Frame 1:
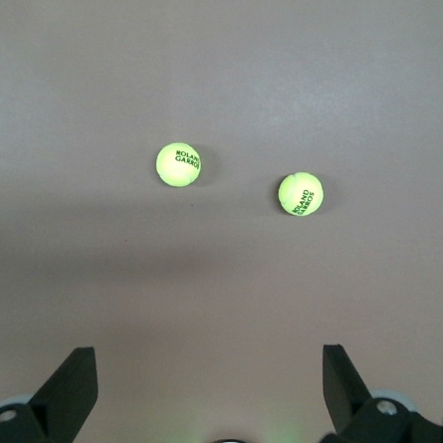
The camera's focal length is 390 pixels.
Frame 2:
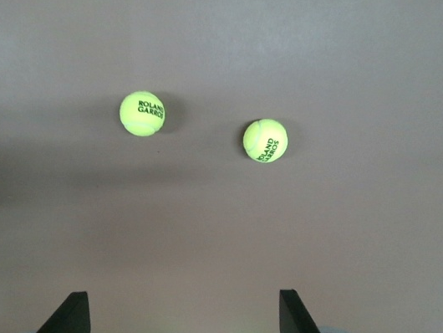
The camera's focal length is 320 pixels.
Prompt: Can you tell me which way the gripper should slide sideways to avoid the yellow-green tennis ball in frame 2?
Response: Right.

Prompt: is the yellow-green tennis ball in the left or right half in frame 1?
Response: Right.

